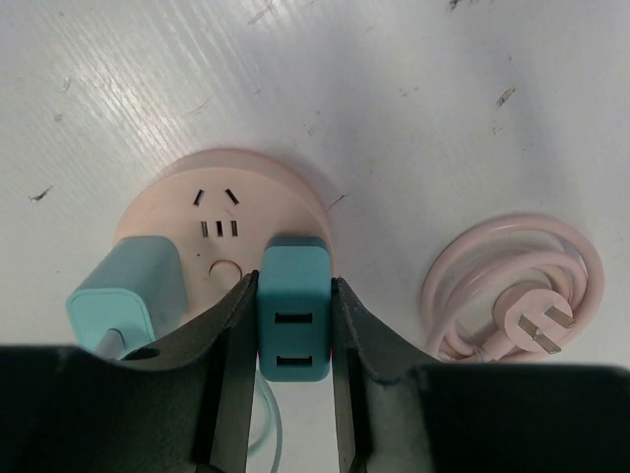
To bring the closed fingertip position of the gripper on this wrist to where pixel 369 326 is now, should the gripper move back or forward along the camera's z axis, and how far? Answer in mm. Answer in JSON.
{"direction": "back", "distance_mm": 54}

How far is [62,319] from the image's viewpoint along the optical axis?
0.699ft

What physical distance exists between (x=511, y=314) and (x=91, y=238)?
22.9cm

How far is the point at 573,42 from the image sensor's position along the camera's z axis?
0.164 m

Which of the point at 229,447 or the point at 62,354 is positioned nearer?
the point at 62,354

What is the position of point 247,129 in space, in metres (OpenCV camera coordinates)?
(-0.030, -0.049, 0.173)

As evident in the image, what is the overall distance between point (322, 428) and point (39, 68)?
0.834 feet

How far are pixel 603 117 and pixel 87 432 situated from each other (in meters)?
0.225

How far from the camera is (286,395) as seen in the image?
0.246 meters

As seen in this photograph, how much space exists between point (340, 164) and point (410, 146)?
3.4 centimetres

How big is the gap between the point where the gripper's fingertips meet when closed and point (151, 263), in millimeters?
59

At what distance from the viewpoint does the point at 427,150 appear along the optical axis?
0.594 feet

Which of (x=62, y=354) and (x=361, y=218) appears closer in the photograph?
(x=62, y=354)

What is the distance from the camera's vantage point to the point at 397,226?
197mm

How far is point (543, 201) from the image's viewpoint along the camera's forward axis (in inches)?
7.68

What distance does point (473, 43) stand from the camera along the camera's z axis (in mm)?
162

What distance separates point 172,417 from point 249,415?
68mm

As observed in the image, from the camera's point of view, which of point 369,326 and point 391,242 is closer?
point 369,326

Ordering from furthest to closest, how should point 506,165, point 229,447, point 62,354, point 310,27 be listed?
point 506,165, point 310,27, point 229,447, point 62,354

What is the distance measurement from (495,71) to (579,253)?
109 millimetres

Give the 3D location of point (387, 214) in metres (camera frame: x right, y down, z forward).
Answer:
(0.037, -0.012, 0.194)

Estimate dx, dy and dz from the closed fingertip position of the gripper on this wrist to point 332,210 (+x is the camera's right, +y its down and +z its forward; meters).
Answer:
(0.015, -0.032, 0.043)

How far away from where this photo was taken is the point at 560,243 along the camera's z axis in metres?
0.204

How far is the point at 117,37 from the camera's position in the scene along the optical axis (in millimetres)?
155

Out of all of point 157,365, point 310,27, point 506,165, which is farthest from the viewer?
point 506,165

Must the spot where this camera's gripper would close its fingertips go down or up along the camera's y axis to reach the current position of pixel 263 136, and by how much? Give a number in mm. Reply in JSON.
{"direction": "up", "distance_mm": 64}

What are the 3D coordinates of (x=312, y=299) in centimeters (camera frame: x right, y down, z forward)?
(0.0, 2.0, 13.1)
